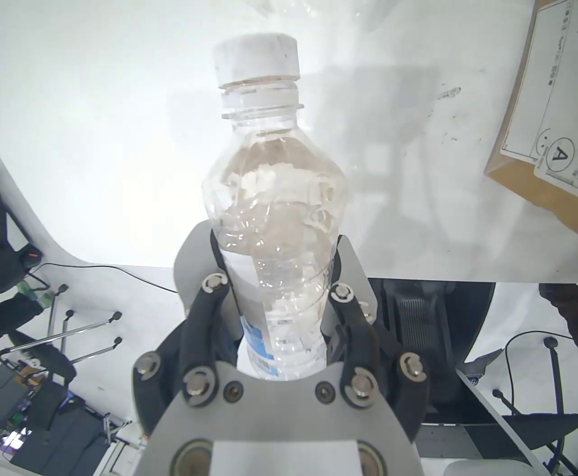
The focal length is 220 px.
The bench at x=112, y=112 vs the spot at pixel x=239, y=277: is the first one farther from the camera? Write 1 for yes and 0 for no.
1
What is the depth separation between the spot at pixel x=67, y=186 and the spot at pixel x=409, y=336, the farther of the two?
0.392 m.
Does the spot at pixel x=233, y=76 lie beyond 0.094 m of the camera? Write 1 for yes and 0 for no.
0
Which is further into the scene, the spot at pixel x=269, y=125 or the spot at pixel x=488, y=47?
The spot at pixel x=488, y=47.
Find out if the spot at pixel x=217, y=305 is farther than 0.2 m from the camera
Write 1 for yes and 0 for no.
0
